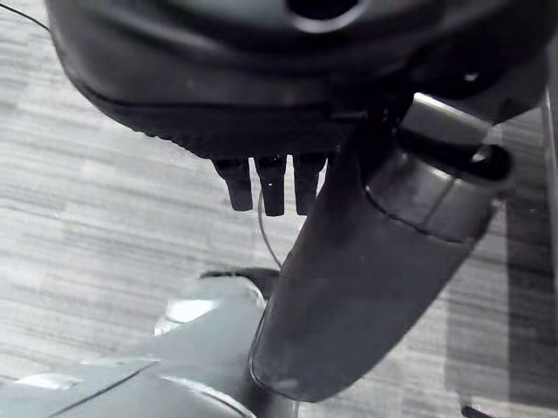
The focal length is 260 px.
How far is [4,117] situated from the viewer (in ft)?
2.119

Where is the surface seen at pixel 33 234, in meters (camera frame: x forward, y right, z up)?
(0.589, -0.580, -0.032)

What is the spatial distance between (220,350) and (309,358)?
4.90 inches

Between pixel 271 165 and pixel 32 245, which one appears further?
pixel 32 245

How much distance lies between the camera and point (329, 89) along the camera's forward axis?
0.162ft

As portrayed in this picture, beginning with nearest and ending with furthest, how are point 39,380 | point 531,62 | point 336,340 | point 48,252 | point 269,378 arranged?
1. point 531,62
2. point 336,340
3. point 269,378
4. point 39,380
5. point 48,252

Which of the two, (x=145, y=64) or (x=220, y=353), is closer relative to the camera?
(x=145, y=64)

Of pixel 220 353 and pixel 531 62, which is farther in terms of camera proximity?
pixel 220 353

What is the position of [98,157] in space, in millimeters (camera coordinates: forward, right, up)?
(650, -474, 155)

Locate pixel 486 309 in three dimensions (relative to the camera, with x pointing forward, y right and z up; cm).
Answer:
(66.9, 49.2, -22.6)

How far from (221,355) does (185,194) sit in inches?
21.41

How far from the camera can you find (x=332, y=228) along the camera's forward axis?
0.211ft

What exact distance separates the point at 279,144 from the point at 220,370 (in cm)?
14.3

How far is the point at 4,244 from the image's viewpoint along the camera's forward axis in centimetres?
57.8

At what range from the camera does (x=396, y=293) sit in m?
0.063

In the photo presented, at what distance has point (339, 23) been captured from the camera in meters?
0.038

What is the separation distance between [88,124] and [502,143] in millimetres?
1138

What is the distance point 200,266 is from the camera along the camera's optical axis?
613 millimetres

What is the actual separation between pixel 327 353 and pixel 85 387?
119 millimetres

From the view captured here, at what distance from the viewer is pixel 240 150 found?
7.5 centimetres

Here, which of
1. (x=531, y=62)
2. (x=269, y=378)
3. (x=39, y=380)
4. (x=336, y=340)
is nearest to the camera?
(x=531, y=62)

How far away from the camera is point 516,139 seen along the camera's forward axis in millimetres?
777

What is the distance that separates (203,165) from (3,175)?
18.07 inches
